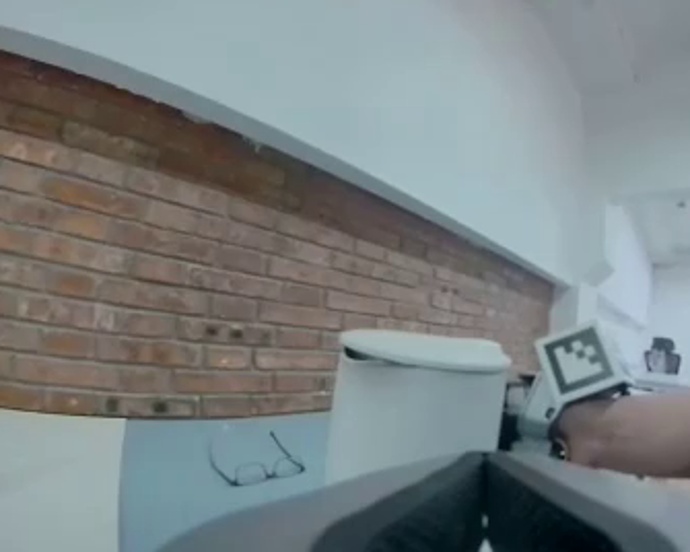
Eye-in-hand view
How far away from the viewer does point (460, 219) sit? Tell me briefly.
Point (460, 219) sits about 1.03 metres away.
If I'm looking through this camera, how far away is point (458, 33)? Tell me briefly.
1.03 metres, roughly.
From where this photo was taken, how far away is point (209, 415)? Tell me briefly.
Approximately 0.73 metres.
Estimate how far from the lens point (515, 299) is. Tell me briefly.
Somewhere near 1.47 metres.
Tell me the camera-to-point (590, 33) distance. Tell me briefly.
Around 1.32 metres.
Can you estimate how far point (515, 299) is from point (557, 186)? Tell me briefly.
~0.73 metres
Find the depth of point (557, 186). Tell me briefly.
That's 1.48 metres.
